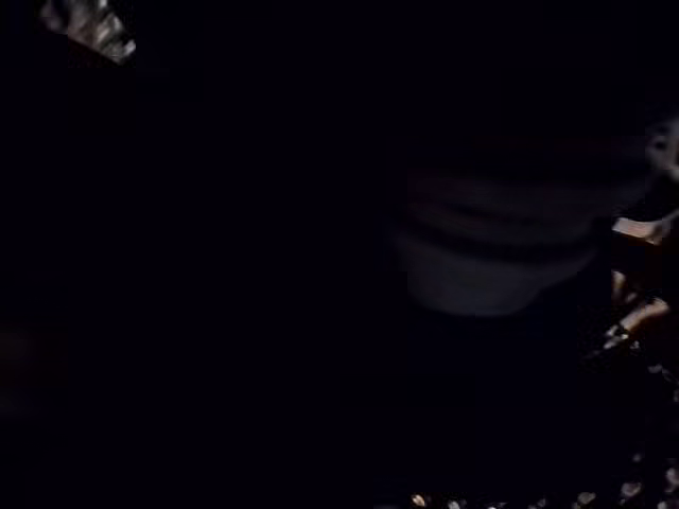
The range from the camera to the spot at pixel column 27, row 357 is 0.074 m.
